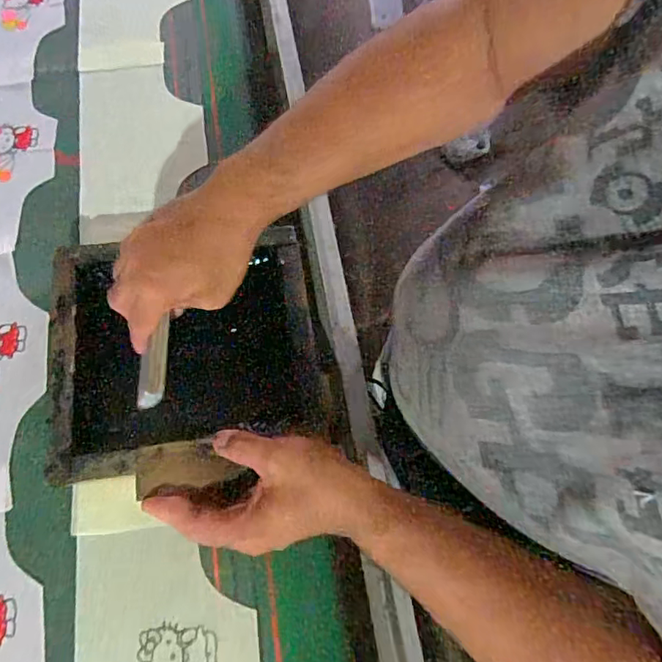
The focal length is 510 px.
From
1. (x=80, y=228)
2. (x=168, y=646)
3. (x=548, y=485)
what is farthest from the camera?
(x=80, y=228)

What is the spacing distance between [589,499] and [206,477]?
260 mm

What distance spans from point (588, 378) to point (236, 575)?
337 millimetres

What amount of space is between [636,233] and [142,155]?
512mm

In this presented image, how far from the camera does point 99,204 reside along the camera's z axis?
0.539 meters

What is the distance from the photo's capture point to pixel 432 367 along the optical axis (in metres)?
0.409

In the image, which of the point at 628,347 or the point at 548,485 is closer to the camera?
the point at 628,347

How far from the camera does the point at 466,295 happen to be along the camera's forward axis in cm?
37.1

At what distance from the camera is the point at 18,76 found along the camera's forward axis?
1.882 ft

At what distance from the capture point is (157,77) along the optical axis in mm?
611

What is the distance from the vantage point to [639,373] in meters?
0.274

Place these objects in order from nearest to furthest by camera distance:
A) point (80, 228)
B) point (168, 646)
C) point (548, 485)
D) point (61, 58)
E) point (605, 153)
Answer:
point (605, 153), point (548, 485), point (168, 646), point (80, 228), point (61, 58)

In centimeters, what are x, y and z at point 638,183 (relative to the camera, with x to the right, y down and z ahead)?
(13.8, -7.1, 26.1)

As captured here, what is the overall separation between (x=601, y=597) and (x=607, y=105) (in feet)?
0.935

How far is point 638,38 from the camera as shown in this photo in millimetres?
264

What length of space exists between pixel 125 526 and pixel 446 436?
0.947ft

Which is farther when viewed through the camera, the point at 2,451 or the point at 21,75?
the point at 21,75

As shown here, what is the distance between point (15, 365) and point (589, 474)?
0.486m

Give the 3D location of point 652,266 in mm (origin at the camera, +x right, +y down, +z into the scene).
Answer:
(139, -32, 257)

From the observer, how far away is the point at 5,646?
42.3 centimetres

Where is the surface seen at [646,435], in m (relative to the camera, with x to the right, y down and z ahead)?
(0.140, 0.044, 0.275)

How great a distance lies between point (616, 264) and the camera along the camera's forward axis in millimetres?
271

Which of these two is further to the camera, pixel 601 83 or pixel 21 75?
pixel 21 75
